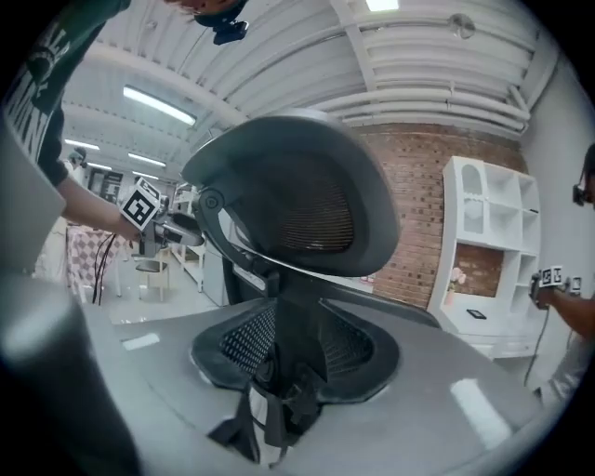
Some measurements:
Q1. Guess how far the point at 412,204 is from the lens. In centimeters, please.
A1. 113.5 centimeters

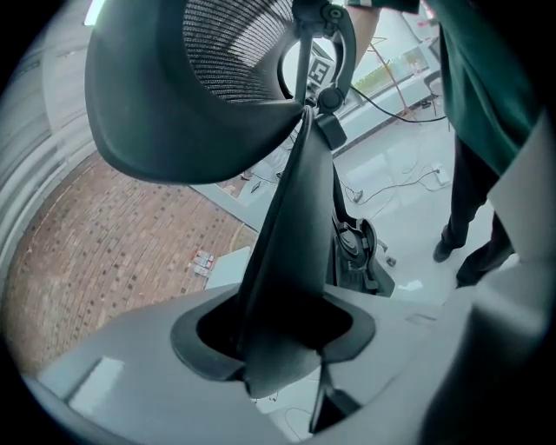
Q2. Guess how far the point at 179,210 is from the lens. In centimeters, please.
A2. 118.2 centimeters

